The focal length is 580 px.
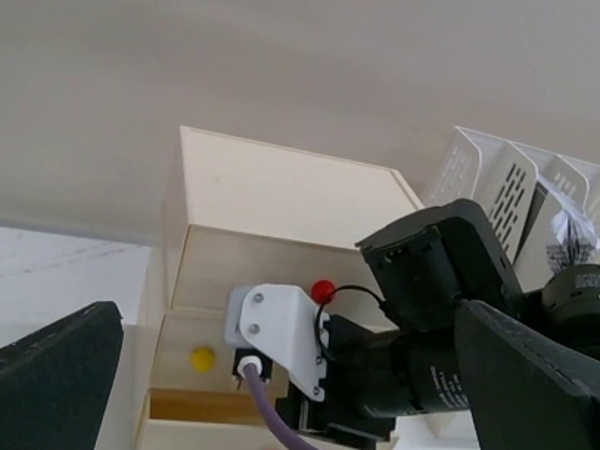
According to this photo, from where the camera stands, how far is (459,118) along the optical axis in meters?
0.808

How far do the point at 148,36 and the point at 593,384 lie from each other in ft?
2.172

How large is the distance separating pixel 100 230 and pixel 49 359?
2.301 feet

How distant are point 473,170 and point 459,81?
165 millimetres

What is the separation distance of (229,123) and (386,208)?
11.85 inches

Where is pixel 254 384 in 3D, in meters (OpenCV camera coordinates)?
(-0.026, 0.090, 0.323)

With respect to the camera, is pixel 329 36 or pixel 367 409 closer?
pixel 367 409

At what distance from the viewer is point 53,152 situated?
710mm

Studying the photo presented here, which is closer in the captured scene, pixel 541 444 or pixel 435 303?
pixel 541 444

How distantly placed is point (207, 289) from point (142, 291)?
22.6cm

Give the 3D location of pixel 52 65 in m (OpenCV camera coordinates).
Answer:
(-0.280, -0.179, 0.659)

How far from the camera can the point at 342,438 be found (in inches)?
14.62

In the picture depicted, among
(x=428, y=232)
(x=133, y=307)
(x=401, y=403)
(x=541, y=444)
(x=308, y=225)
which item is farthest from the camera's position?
(x=133, y=307)

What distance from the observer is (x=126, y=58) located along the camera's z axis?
0.672 metres

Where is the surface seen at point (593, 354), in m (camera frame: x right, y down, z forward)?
(0.142, 0.063, 0.274)

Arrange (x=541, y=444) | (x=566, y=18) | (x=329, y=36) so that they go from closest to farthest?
1. (x=541, y=444)
2. (x=329, y=36)
3. (x=566, y=18)

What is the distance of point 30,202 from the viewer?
738 millimetres

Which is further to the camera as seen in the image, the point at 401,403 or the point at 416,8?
the point at 416,8

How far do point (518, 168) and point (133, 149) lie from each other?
48.2cm

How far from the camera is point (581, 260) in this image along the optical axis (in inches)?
23.27

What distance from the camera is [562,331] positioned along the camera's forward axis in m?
0.283

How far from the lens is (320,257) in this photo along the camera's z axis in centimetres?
43.1

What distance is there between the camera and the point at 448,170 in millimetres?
727
